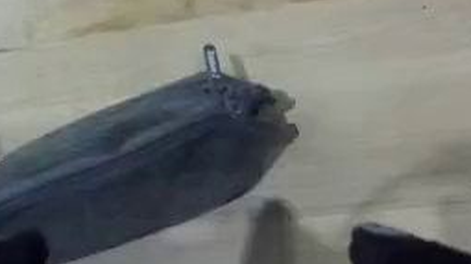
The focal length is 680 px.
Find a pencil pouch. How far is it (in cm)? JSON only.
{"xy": [144, 165], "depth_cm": 36.0}
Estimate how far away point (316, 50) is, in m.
0.427
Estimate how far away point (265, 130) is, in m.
0.380
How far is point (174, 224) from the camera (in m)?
0.427
